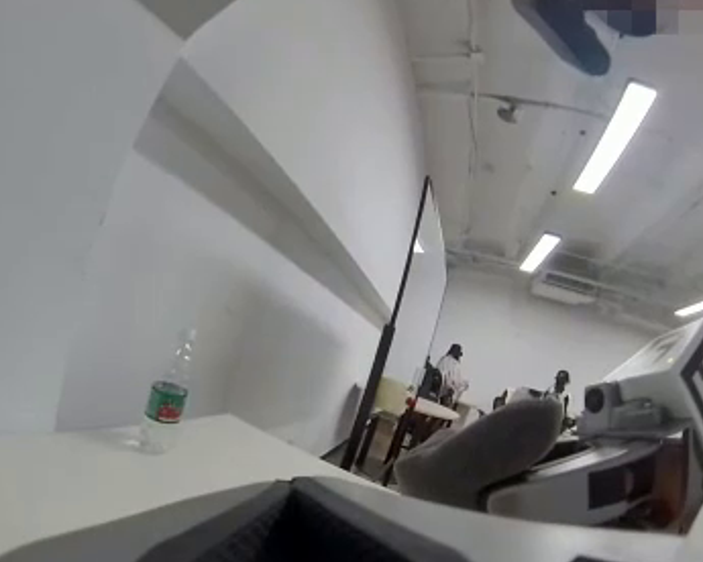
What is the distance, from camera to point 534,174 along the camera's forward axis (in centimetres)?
323.7

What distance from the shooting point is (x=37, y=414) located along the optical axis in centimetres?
27.7

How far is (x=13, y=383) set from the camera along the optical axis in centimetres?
24.6

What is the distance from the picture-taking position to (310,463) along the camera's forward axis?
62.0 centimetres

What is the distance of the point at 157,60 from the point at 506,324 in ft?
17.291

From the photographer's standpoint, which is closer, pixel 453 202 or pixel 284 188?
pixel 284 188

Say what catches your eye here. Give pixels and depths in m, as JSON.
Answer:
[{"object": "bottle", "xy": [166, 394], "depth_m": 0.413}]

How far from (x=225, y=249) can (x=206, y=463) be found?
65.4cm

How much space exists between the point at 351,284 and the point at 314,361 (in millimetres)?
605

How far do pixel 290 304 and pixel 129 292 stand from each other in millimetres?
814

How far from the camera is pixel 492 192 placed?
3.791 meters

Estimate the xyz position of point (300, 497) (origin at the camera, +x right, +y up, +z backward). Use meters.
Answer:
(-0.014, -0.074, -0.088)

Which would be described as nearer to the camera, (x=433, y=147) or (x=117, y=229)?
(x=117, y=229)

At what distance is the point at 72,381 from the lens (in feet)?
1.534

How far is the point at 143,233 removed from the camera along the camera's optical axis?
62.2 cm

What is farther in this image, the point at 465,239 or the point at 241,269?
the point at 465,239

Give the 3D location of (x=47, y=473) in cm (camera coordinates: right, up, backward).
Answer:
(-38.3, -24.4, -21.9)

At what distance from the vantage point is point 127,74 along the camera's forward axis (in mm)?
361
